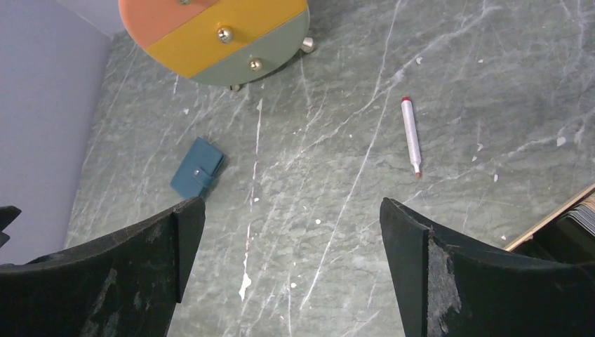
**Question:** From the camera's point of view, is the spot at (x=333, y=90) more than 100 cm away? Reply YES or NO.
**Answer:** NO.

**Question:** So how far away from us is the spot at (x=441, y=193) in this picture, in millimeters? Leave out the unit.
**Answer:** 371

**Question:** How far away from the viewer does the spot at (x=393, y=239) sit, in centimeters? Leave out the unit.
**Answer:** 12.5

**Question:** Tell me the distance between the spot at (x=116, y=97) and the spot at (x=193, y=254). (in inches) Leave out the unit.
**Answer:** 29.3

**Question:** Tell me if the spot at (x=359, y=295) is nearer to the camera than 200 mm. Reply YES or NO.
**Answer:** NO.

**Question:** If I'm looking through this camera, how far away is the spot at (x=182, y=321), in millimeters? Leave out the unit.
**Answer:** 491

